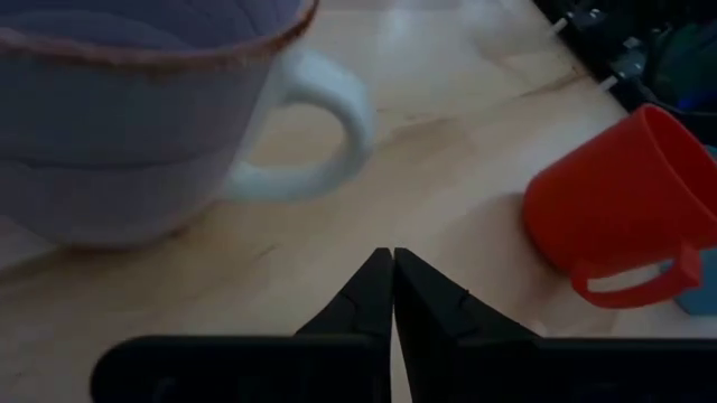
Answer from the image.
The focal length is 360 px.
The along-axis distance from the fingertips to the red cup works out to 8.6 centimetres.
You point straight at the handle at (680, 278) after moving 13.6 centimetres to the right and 3.2 centimetres down.
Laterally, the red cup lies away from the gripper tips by 13.0 centimetres to the right.
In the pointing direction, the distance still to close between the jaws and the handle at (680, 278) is 4.7 centimetres.
